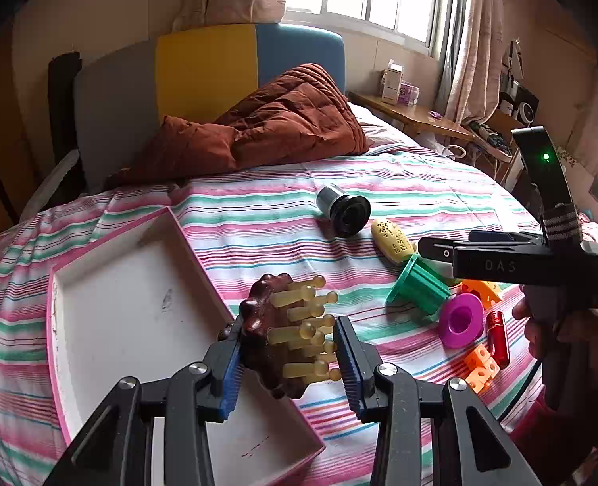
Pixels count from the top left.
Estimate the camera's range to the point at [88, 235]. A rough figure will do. That's 27 cm.
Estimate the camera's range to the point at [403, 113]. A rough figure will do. That's 90 cm.
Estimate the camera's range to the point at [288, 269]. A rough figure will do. That's 26 cm.
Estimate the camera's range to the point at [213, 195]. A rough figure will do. That's 34 cm.
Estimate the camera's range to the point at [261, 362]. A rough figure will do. That's 9 cm.
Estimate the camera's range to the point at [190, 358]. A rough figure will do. That's 18 cm.
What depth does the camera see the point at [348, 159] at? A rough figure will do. Close to 49 cm.
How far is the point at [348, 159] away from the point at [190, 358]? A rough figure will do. 46 cm or so.
